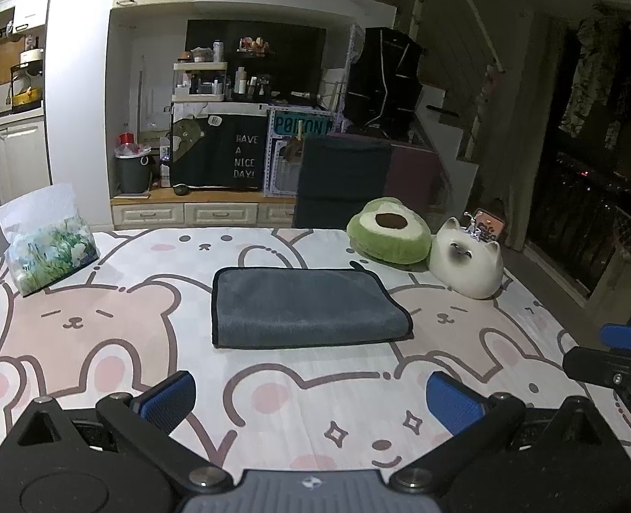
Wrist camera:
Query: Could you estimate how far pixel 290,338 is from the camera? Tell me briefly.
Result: Estimated at 0.47 m.
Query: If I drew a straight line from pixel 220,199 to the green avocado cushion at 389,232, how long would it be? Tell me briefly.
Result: Around 1.72 m, point to point.
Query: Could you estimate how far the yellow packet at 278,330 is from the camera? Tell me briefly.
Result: The camera can't see the yellow packet from here.
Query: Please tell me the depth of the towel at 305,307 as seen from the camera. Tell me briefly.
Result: 0.54 m.
